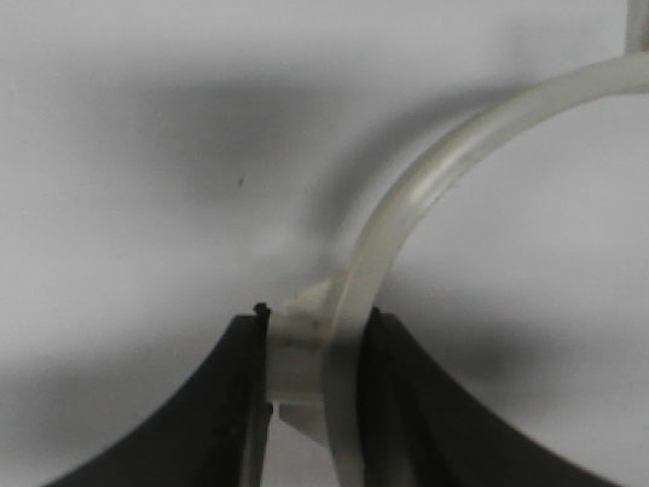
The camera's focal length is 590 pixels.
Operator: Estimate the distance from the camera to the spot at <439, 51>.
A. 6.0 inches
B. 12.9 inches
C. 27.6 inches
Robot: A
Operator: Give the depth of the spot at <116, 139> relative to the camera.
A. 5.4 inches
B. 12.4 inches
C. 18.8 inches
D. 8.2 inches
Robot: A
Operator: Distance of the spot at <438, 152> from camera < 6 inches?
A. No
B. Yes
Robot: B
